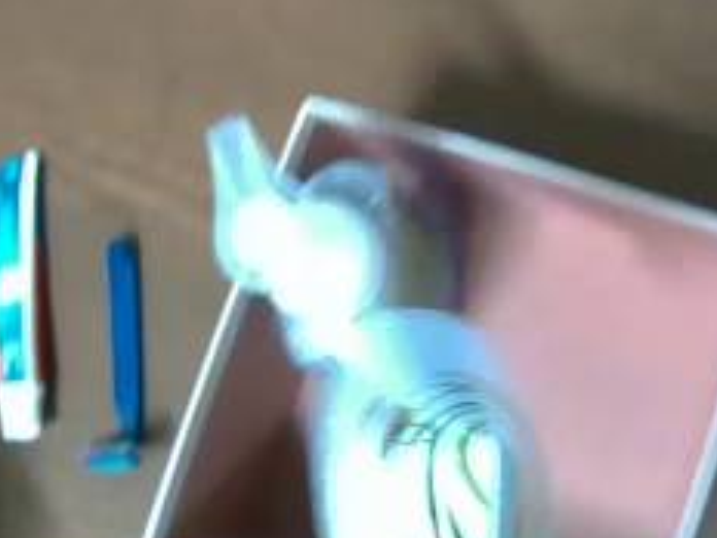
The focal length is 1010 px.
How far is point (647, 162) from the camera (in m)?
0.45
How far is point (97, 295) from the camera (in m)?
0.51
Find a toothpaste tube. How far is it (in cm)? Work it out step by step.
Pixel: (13, 180)
Opposite edges: (11, 162), (19, 440)
Size in pixels = √((19 − 11)² + (440 − 162)²) = 278 px
Physical size ≈ 14.7 cm
Distance = focal length × physical size / size in pixels = 1010 × 14.7 / 278 = 53.4 cm
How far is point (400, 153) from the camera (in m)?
0.42
